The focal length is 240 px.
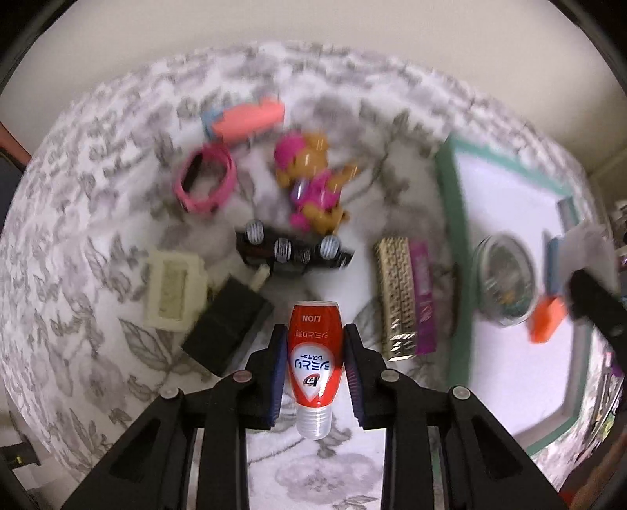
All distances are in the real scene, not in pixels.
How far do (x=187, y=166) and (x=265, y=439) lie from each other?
21.8cm

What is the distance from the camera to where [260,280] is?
0.139 metres

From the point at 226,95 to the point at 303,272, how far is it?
0.226m

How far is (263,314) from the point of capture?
0.433 ft

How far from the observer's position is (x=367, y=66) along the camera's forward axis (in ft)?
0.728

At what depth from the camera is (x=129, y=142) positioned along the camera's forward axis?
193 mm

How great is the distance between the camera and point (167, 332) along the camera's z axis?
15.3cm

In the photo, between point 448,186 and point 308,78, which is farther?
point 308,78

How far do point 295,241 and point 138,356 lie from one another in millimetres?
157

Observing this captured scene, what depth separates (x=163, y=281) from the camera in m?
0.134

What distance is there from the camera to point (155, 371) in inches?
5.73

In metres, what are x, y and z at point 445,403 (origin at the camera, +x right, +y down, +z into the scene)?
(0.047, 0.048, 0.067)

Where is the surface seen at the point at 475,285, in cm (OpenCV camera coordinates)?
(11.0, 1.1, 13.6)

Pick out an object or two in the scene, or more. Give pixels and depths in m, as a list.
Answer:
- toy dog (314, 184): 0.154 m
- pink watch (206, 177): 0.181 m
- gold-patterned box (400, 298): 0.150 m
- coral case (247, 118): 0.165 m
- red toothpaste tube (316, 365): 0.106 m
- cream box (174, 290): 0.136 m

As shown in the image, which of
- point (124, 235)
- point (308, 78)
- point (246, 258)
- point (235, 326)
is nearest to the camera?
point (235, 326)

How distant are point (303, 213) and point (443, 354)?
145 millimetres

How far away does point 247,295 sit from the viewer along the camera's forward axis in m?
0.126
